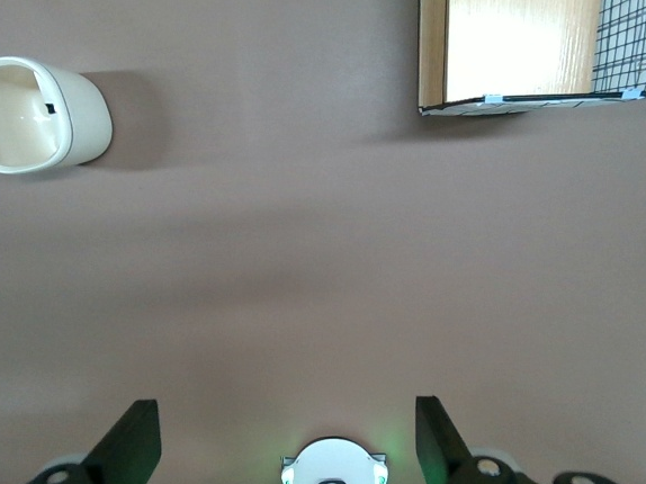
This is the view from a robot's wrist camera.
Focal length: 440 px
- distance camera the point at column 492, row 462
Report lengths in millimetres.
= 94
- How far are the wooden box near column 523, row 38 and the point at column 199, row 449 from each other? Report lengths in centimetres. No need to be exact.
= 80
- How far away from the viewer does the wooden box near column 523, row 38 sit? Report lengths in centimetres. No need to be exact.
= 45
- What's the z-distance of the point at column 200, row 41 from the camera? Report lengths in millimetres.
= 604
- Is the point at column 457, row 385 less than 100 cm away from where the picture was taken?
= Yes
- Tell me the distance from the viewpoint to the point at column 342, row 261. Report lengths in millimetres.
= 683
